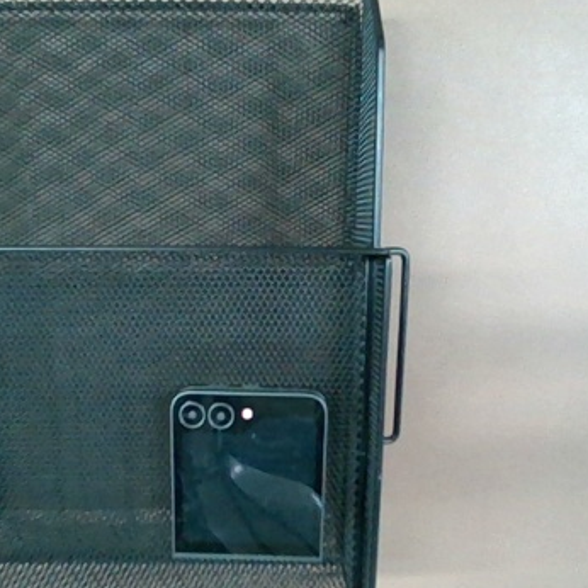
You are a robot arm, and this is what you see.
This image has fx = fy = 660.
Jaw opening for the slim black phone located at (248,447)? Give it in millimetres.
The slim black phone located at (248,447): about 70 millimetres.
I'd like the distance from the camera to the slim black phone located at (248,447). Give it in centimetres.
30.3 centimetres.
